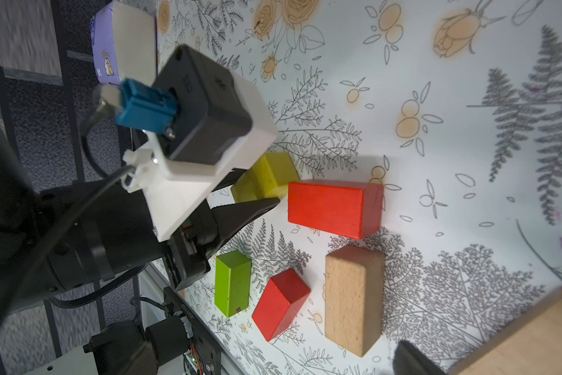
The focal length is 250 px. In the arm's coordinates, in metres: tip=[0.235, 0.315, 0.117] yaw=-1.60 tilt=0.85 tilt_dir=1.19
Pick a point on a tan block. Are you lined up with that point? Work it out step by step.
Tan block: at (353, 265)
Going straight down, the gripper lands at: (369, 286)
Gap right in the image ≈ -0.008 m
Gap up in the image ≈ 0.011 m
Image right, in the arm's axes = (cos(yaw), sin(yaw)) = (cos(-1.60), sin(-1.60)) = (-0.029, -1.000)
Image up, in the arm's axes = (-sin(yaw), cos(yaw)) = (1.000, -0.029)
Move = gap right · image right + gap up · image up = -0.008 · (-0.029, -1.000) + 0.011 · (1.000, -0.029) = (0.011, 0.008) m
Goal = tip + move = (0.235, 0.315) + (0.011, 0.008) = (0.246, 0.323) m
Distance to move = √(0.011² + 0.008²) = 0.014 m
Lined up (within 0.02 m)? 0.014 < 0.02, so yes
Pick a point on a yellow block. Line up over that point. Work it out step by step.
Yellow block: at (266, 180)
Going straight down, the gripper lands at: (369, 286)
Gap right in the image ≈ -0.091 m
Gap up in the image ≈ 0.054 m
Image right, in the arm's axes = (cos(yaw), sin(yaw)) = (cos(-1.60), sin(-1.60)) = (-0.029, -1.000)
Image up, in the arm's axes = (-sin(yaw), cos(yaw)) = (1.000, -0.029)
Move = gap right · image right + gap up · image up = -0.091 · (-0.029, -1.000) + 0.054 · (1.000, -0.029) = (0.057, 0.089) m
Goal = tip + move = (0.235, 0.315) + (0.057, 0.089) = (0.292, 0.404) m
Distance to move = √(0.057² + 0.089²) = 0.106 m
Lined up before the move (within 0.02 m)? 0.106 ≥ 0.02, so no
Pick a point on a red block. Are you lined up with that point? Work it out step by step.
Red block: at (339, 207)
Going straight down, the gripper lands at: (369, 286)
Gap right in the image ≈ -0.020 m
Gap up in the image ≈ 0.043 m
Image right, in the arm's axes = (cos(yaw), sin(yaw)) = (cos(-1.60), sin(-1.60)) = (-0.029, -1.000)
Image up, in the arm's axes = (-sin(yaw), cos(yaw)) = (1.000, -0.029)
Move = gap right · image right + gap up · image up = -0.020 · (-0.029, -1.000) + 0.043 · (1.000, -0.029) = (0.044, 0.019) m
Goal = tip + move = (0.235, 0.315) + (0.044, 0.019) = (0.279, 0.334) m
Distance to move = √(0.044² + 0.019²) = 0.048 m
Lined up (within 0.02 m)? 0.048 ≥ 0.02, so no
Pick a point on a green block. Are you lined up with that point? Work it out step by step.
Green block: at (232, 292)
Going straight down, the gripper lands at: (369, 286)
Gap right in the image ≈ -0.150 m
Gap up in the image ≈ -0.063 m
Image right, in the arm's axes = (cos(yaw), sin(yaw)) = (cos(-1.60), sin(-1.60)) = (-0.029, -1.000)
Image up, in the arm's axes = (-sin(yaw), cos(yaw)) = (1.000, -0.029)
Move = gap right · image right + gap up · image up = -0.150 · (-0.029, -1.000) + (-0.063) · (1.000, -0.029) = (-0.059, 0.152) m
Goal = tip + move = (0.235, 0.315) + (-0.059, 0.152) = (0.176, 0.467) m
Distance to move = √((-0.059)² + 0.152²) = 0.163 m
Lined up (within 0.02 m)? 0.163 ≥ 0.02, so no
